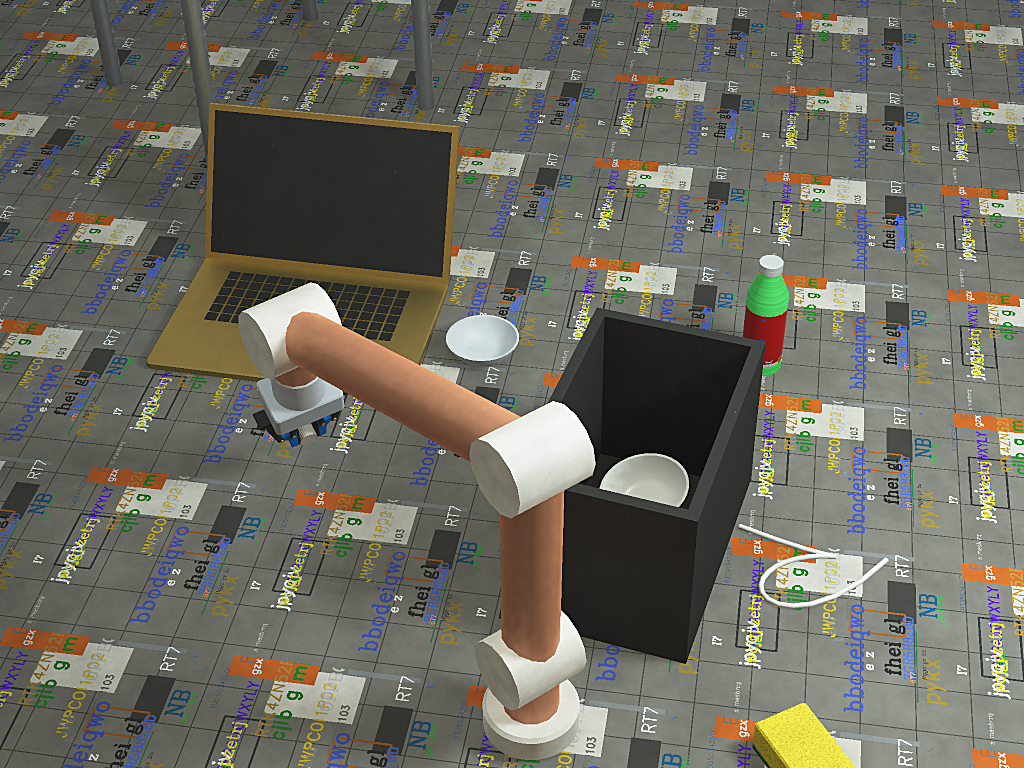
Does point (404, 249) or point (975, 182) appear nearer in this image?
point (404, 249)

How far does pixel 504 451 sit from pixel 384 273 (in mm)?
919

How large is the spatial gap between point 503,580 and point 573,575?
0.21 metres

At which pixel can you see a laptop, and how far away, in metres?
(319, 228), 2.273 metres

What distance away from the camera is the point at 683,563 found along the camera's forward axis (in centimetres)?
165.3

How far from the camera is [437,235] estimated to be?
7.360 ft

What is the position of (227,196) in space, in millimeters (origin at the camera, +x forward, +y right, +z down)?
(2287, -404, -266)

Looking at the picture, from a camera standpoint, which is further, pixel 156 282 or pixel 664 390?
pixel 156 282

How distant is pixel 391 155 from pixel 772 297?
571mm

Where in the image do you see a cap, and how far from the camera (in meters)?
(307,434), 1.906 meters

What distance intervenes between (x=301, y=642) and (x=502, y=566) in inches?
14.33

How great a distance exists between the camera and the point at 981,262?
7.538 feet

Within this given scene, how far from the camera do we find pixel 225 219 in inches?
90.38

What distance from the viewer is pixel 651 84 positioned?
8.822ft

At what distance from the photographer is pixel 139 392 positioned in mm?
2110

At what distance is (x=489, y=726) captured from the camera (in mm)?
1657

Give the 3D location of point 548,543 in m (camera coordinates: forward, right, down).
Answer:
(1.477, 0.033, 0.146)

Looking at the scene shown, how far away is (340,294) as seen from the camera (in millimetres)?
2244

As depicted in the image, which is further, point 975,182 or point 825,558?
point 975,182
